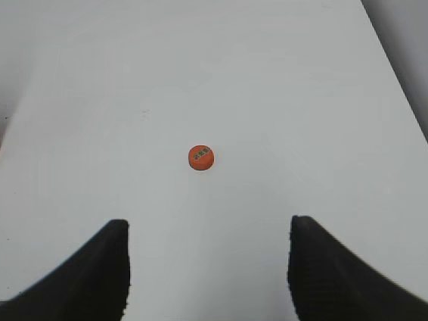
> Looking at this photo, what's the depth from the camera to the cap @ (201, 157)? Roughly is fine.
16 inches
